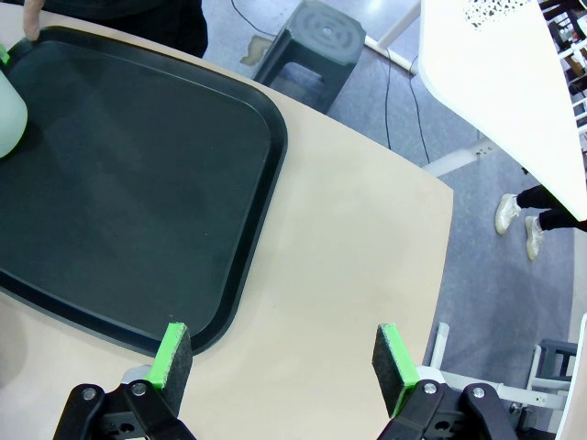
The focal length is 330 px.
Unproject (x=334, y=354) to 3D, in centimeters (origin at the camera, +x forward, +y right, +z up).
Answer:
(31.0, 3.9, -12.5)

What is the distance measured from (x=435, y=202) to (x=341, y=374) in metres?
0.234

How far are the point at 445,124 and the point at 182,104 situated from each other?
165.0 centimetres

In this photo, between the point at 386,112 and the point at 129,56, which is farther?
the point at 386,112

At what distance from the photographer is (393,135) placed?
1.452m

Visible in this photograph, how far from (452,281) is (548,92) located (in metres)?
0.998

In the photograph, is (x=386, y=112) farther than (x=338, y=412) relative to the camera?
Yes

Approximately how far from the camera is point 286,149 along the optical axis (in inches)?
12.37

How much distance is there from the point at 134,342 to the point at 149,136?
18.5cm

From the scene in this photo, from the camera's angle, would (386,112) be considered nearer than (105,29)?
No

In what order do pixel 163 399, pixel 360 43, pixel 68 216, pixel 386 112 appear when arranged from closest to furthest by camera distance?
pixel 163 399, pixel 68 216, pixel 360 43, pixel 386 112

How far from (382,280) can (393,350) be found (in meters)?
0.239

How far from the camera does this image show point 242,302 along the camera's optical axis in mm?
290

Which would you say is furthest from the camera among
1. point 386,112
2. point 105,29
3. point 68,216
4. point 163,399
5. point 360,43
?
point 386,112

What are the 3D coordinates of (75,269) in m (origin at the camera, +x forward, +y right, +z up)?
(0.240, -0.189, -0.036)

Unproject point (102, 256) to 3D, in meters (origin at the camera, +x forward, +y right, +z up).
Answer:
(0.251, -0.165, -0.025)

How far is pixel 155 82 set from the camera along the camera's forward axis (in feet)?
0.954

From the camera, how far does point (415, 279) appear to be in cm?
35.8

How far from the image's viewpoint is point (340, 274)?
32.7 centimetres

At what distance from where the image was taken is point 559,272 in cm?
180.5

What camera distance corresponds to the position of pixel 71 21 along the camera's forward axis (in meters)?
0.266

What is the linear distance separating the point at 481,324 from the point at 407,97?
1.207 m

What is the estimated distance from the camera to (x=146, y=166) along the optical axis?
0.907 feet
